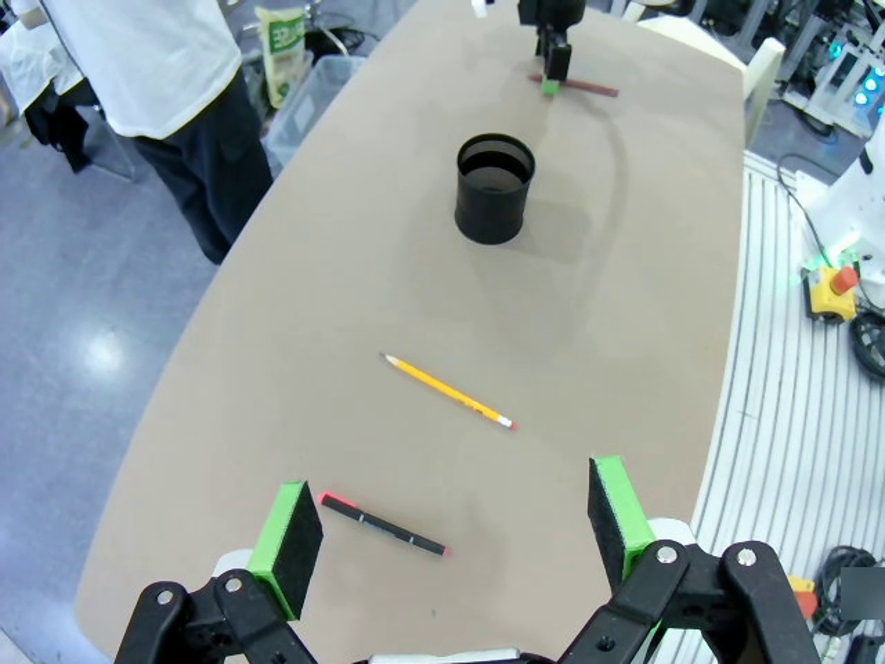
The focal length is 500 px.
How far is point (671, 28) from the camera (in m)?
1.078
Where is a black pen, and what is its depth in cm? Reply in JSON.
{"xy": [336, 504], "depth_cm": 46.4}
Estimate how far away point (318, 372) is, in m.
0.521
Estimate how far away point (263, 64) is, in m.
1.780
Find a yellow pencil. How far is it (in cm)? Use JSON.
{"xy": [397, 363], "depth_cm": 52.1}
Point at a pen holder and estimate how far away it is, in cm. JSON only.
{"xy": [495, 165], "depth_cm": 54.6}
